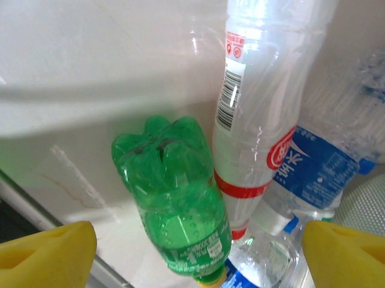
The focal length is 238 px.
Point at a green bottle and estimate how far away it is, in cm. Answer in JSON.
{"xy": [175, 199], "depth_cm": 12.6}
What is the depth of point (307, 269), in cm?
24.5
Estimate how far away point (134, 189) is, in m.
0.126
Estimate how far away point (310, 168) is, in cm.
17.4
